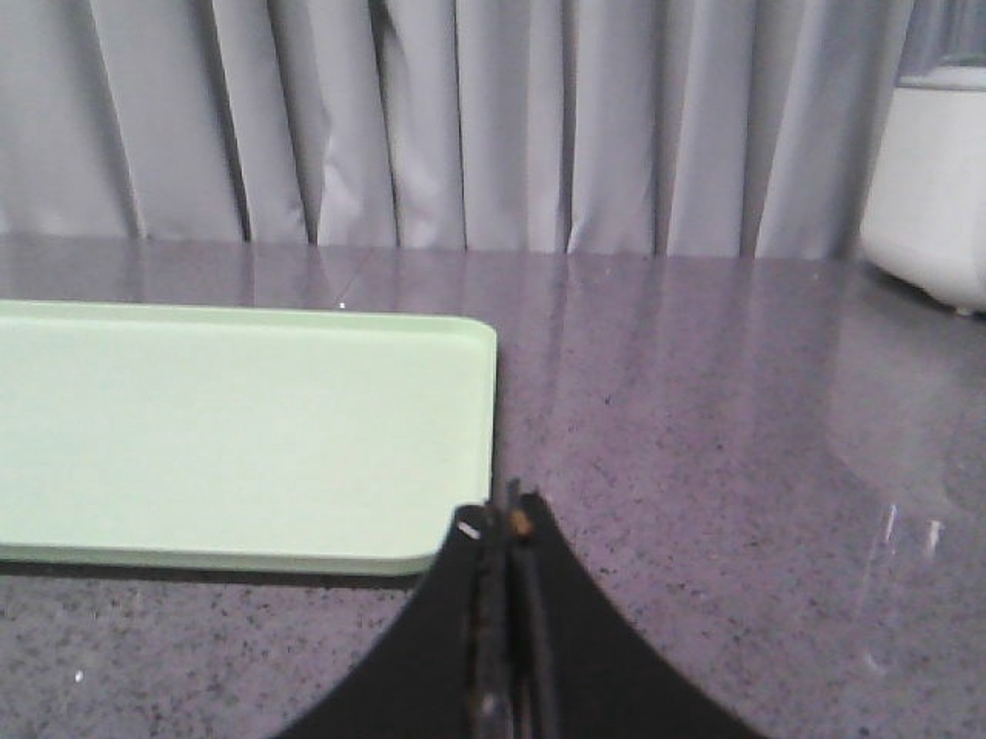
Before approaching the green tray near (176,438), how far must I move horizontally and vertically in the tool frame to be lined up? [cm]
15.4 cm left, 9.6 cm down
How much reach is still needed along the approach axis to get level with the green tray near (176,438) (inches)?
9.0 in
